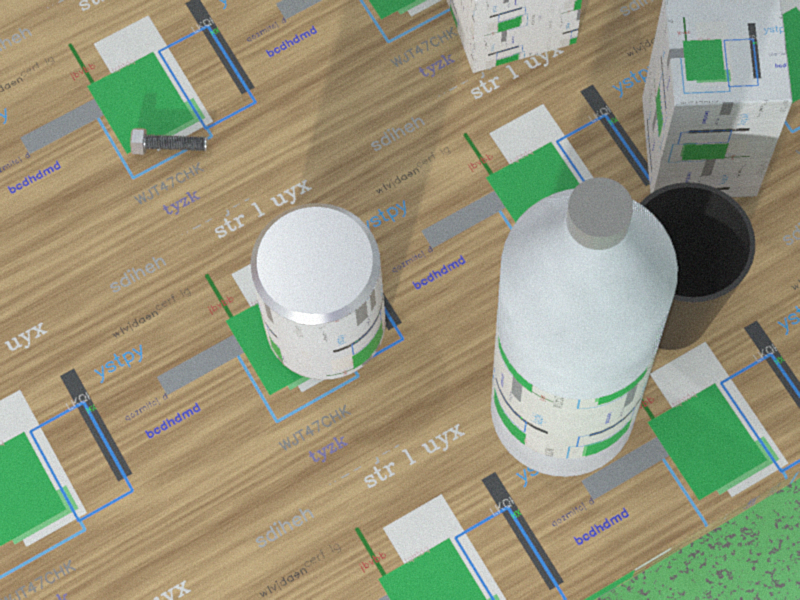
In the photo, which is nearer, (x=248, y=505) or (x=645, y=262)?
(x=645, y=262)

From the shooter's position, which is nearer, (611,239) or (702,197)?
(611,239)

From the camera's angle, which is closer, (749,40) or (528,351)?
(528,351)

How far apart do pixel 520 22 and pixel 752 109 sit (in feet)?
0.586

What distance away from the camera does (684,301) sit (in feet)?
3.589

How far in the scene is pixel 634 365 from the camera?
3.301 feet

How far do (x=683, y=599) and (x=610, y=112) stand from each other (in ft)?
2.113

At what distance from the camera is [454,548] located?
1165 millimetres

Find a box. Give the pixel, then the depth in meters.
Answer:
[716,93], 1.113 meters

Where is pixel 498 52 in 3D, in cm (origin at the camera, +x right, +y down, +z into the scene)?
(6.3, -15.9, 125.7)

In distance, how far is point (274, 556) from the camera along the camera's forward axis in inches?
45.90

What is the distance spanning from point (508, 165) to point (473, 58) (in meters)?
0.072

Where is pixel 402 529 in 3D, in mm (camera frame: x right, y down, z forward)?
(1, 137, 1170)

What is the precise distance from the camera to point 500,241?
4.045ft

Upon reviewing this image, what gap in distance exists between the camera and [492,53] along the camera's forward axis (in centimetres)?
125.6

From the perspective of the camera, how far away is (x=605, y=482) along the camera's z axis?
1177 mm

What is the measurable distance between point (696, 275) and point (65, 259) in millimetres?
395

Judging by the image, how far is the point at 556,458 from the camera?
114.4cm

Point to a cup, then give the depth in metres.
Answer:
(701,255), 1.182 metres
